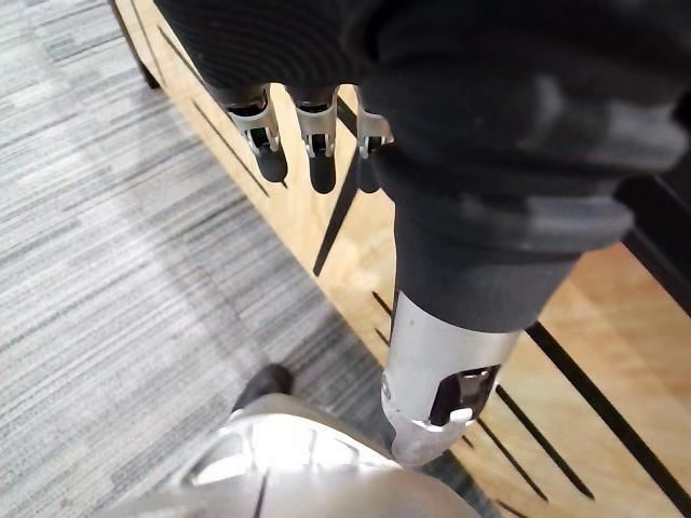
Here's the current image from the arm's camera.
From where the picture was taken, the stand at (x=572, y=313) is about 0.10 metres away.
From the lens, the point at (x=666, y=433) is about 0.10 metres away.
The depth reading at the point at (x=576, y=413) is 0.13 metres.
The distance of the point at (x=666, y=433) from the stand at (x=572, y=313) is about 0.05 metres.
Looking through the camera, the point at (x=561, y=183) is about 0.05 metres away.
